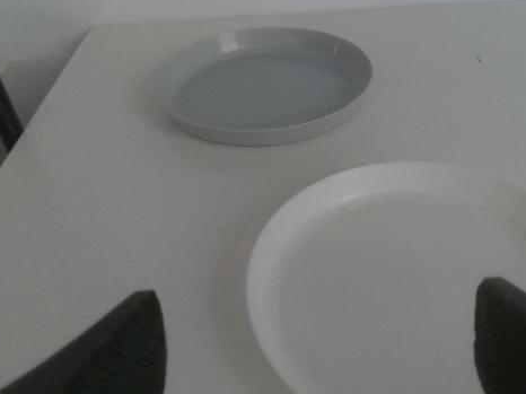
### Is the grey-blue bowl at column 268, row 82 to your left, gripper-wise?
Yes

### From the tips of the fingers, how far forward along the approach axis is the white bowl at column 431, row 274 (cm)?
15.8 cm

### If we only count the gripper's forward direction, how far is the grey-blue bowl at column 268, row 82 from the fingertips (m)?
0.391 m

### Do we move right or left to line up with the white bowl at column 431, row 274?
Right

